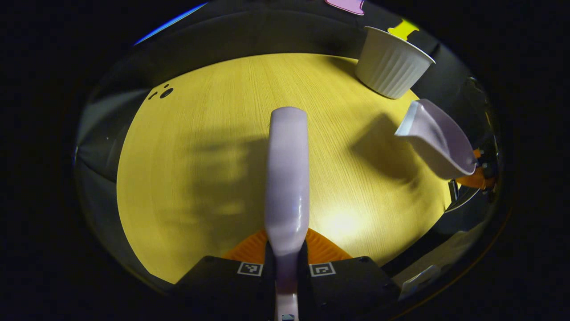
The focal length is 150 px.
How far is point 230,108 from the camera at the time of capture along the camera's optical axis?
8.86 inches

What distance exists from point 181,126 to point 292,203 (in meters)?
0.255

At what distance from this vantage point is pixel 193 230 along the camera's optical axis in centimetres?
15.5

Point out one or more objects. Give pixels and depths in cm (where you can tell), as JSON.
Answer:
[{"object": "worktop", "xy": [200, 147], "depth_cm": 19.7}, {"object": "broom", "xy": [287, 178], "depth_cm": 10.1}, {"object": "bin", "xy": [392, 62]}, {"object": "dustpan", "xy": [438, 140]}]

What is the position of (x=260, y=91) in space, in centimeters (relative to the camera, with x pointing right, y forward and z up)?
(-4.6, 24.1, 15.9)

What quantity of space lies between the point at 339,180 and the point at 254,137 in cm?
14.3

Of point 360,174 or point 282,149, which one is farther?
point 360,174

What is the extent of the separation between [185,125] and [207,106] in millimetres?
59

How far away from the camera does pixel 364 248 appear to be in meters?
0.153

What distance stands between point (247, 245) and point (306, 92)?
28.8 cm

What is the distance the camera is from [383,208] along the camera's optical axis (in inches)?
6.84

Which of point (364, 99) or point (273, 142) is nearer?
point (273, 142)

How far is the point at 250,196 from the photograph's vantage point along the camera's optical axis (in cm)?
17.5

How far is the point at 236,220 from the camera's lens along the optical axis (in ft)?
0.540

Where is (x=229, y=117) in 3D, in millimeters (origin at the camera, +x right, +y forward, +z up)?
(-94, 218, 90)

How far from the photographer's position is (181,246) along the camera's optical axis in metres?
0.143

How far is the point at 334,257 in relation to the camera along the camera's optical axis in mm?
74
